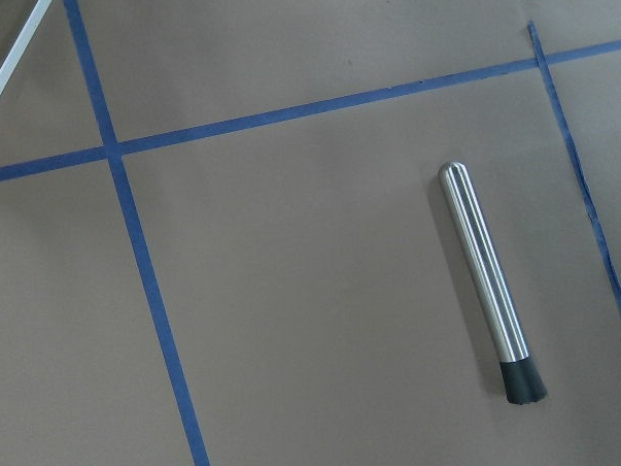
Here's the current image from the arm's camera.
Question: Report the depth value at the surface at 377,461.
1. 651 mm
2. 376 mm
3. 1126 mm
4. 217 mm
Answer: 2.

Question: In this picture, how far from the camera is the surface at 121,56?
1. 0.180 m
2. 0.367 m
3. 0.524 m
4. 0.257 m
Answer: 2.

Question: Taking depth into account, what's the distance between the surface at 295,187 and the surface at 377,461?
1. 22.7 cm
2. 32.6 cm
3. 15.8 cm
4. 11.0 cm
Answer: 1.

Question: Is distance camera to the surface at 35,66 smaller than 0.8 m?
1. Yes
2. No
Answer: 1.

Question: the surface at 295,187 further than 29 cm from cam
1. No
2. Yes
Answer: 2.

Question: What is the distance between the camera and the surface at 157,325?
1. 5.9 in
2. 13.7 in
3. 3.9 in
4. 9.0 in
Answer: 2.

